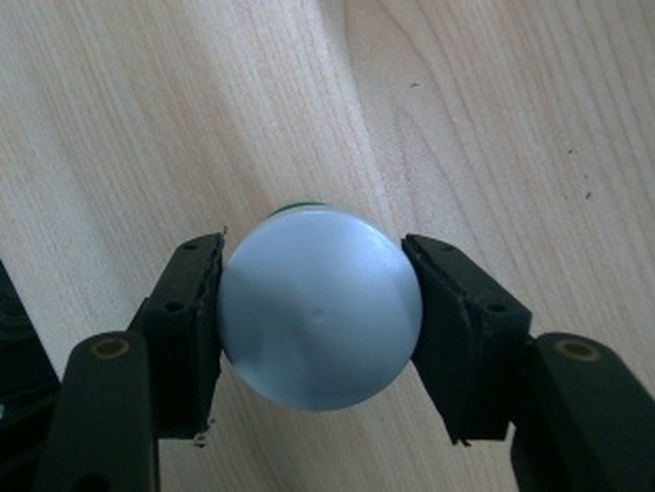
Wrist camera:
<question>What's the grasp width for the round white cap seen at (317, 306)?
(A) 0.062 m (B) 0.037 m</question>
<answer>B</answer>
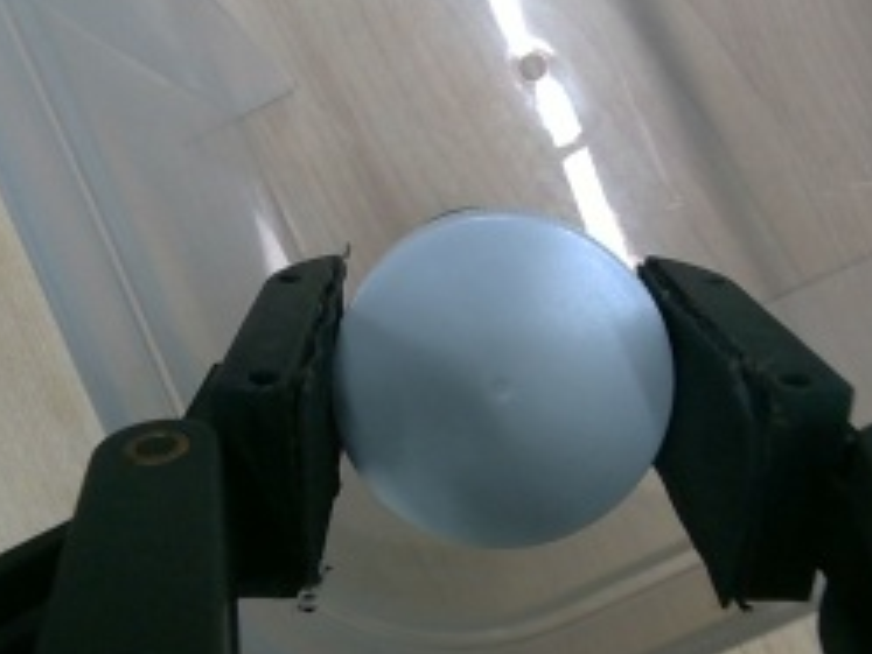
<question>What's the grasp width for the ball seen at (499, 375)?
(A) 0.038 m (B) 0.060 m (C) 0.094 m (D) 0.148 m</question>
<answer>A</answer>
